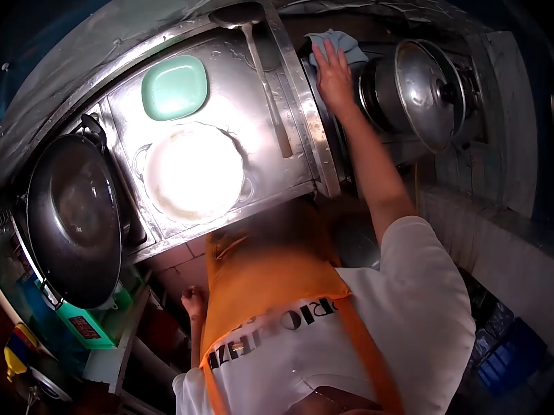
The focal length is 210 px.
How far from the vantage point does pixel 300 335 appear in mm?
197

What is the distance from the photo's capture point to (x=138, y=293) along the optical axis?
102.2cm

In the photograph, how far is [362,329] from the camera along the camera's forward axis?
0.583ft

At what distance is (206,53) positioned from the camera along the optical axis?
0.36m

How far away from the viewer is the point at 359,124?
350 millimetres

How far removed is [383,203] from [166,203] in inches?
16.19

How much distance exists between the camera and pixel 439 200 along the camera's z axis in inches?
37.75

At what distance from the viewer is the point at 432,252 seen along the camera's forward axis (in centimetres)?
19.6

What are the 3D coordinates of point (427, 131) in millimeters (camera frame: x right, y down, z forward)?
(262, -136, 286)

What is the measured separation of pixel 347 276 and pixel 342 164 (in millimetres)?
425

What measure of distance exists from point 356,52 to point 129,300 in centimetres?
151.5

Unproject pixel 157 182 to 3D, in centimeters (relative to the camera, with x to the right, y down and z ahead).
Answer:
(-24.1, -5.4, 38.2)

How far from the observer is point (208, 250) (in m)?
0.59

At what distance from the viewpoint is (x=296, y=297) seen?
9.12 inches

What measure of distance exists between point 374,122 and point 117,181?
661 millimetres

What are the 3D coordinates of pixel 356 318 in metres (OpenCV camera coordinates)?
(0.085, 0.116, 0.192)

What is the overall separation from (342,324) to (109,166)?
0.56 m

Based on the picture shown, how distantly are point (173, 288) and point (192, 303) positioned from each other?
3.149ft
